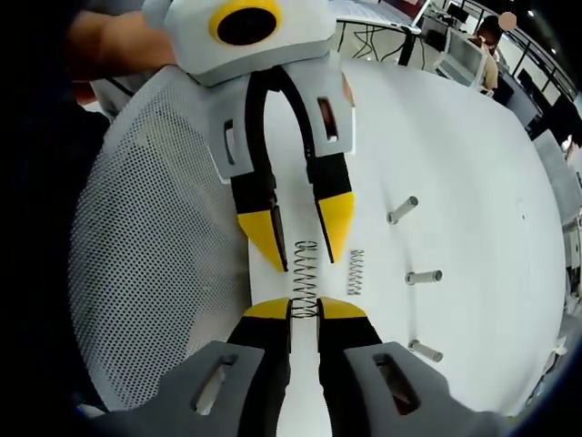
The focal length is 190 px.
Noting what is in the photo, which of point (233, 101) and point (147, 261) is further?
point (147, 261)

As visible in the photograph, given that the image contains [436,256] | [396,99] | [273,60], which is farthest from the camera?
[396,99]

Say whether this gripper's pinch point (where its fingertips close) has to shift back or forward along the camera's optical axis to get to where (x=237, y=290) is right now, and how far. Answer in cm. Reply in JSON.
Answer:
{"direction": "forward", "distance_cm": 8.3}

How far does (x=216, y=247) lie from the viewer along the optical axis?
0.22m

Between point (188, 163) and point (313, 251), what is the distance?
177mm

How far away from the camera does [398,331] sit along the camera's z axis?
0.18 metres

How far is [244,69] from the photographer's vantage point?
0.08 metres

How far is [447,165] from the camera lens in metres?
0.25

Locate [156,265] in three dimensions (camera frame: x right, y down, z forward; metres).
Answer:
(-0.132, 0.046, 0.140)

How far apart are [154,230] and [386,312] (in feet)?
0.86

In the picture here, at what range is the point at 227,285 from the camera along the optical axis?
8.09 inches

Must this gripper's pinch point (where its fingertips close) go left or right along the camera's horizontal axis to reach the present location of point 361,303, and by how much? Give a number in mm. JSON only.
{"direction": "right", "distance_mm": 67}

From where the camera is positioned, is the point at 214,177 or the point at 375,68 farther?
the point at 375,68

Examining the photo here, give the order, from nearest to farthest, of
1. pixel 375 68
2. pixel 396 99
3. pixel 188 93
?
pixel 188 93
pixel 396 99
pixel 375 68

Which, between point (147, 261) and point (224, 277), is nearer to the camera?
point (147, 261)

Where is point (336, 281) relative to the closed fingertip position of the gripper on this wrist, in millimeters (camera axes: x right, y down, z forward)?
(38, 12, 78)

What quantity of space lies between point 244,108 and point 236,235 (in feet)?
0.60

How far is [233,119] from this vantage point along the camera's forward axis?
0.09 m

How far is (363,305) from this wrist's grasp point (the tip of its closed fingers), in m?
0.10

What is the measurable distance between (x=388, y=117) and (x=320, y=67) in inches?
10.87

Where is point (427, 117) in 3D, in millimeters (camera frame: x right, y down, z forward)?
(269, -204, 296)

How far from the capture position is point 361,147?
0.27 meters

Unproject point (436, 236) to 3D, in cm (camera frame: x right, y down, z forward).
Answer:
(19.0, 2.8, 21.4)

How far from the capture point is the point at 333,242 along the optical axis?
113 millimetres

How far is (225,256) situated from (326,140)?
18.4cm

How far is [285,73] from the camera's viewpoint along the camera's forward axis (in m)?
0.09

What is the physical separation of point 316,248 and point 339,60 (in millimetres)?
185
